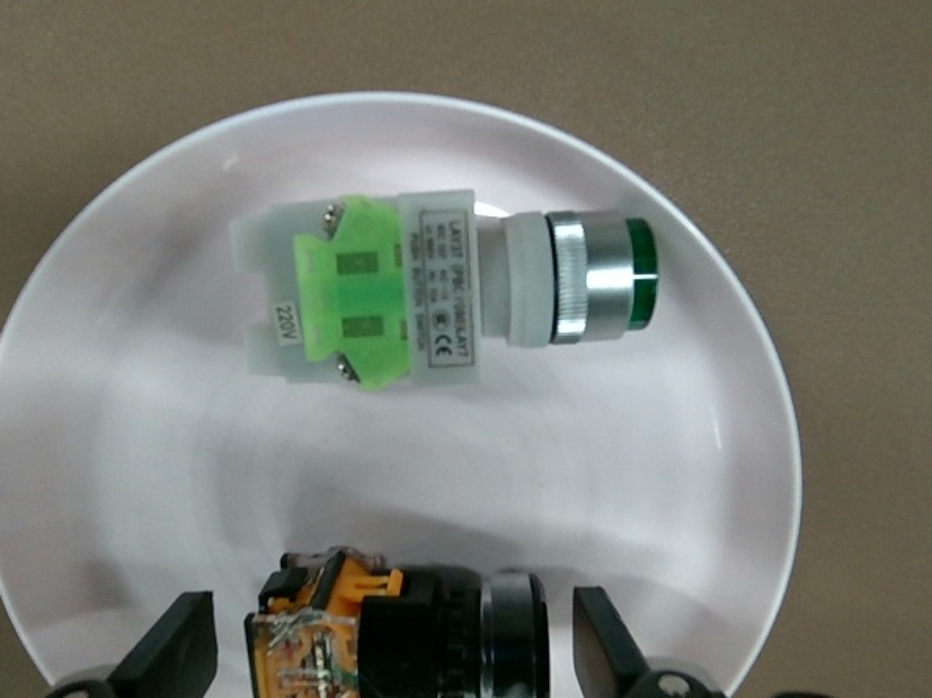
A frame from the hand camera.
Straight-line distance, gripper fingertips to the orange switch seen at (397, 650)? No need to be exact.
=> 3 cm
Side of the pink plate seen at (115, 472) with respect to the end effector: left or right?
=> left
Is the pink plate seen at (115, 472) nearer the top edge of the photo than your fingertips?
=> yes
